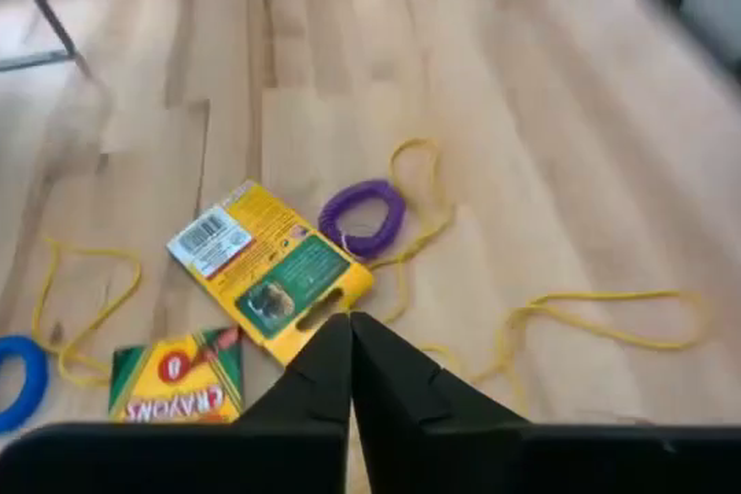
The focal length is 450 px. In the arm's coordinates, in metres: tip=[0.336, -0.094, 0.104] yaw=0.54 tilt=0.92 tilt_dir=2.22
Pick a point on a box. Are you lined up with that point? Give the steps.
Box: at (272, 261)
Where the gripper would land if lowered straight down: (368, 428)
Offset right in the picture ≈ -0.049 m
Offset up in the picture ≈ 0.091 m
Picture right, in the arm's axes = (cos(yaw), sin(yaw)) = (cos(0.54), sin(0.54)) = (0.858, 0.514)
Picture up, in the arm's axes = (-sin(yaw), cos(yaw)) = (-0.514, 0.858)
Move = offset right · picture right + offset up · picture up = -0.049 · (0.858, 0.514) + 0.091 · (-0.514, 0.858) = (-0.089, 0.053) m
Goal = tip + move = (0.336, -0.094) + (-0.089, 0.053) = (0.247, -0.041) m
Distance to move = √((-0.089)² + 0.053²) = 0.104 m
Lined up (within 0.02 m)? 0.104 ≥ 0.02, so no
